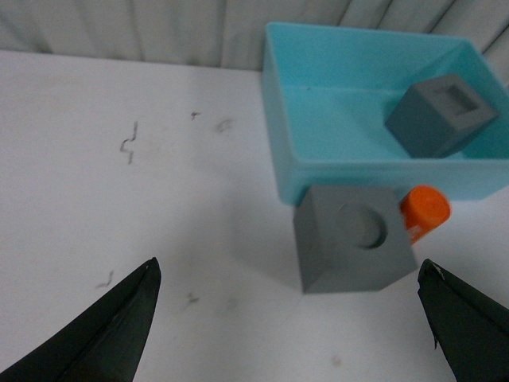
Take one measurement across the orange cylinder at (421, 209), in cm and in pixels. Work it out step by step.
Actual size ≈ 4.2 cm
Edges: (409, 192), (434, 228)
Apparent size = sqrt((434 - 409)^2 + (228 - 192)^2) = 44 px
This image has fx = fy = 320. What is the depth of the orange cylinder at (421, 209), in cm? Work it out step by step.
Distance = focal length * actual size / apparent size = 320 * 4.2 / 44 = 30.5 cm
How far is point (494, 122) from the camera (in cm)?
42.4
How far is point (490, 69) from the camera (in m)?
0.432
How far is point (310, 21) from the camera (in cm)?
44.1
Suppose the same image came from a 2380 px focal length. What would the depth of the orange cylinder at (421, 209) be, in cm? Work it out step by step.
Distance = focal length * actual size / apparent size = 2380 * 4.2 / 44 = 227.2 cm
